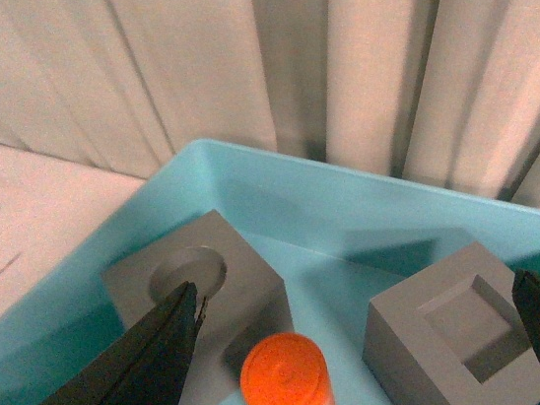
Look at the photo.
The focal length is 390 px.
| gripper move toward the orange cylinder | left 20 mm, down 117 mm and forward 54 mm |
